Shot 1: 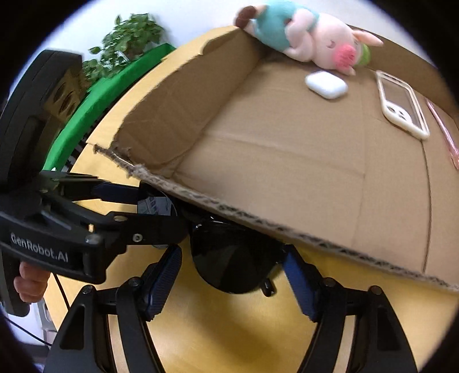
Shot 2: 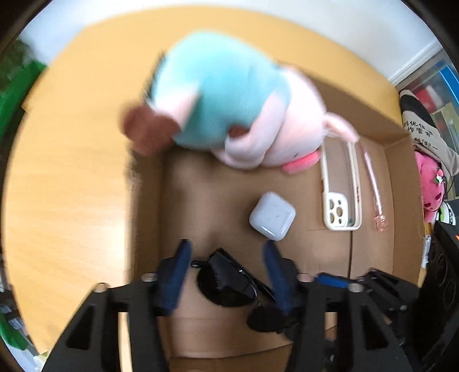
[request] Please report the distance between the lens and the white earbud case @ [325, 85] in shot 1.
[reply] 14.5 centimeters
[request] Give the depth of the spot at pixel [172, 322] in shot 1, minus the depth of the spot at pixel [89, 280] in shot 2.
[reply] -3.1 centimeters
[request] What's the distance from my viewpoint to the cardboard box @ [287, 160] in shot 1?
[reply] 14.2 centimeters
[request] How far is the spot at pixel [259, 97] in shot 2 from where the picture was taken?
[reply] 10.0 centimeters
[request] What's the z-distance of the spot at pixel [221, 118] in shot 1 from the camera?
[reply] 18.4 centimeters
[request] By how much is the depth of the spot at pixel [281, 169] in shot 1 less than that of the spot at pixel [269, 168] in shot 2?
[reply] 6.0 centimeters
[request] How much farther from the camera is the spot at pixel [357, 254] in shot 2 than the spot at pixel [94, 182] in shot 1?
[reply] 8.3 centimeters
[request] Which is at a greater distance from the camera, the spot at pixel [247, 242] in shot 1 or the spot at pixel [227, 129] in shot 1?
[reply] the spot at pixel [227, 129] in shot 1
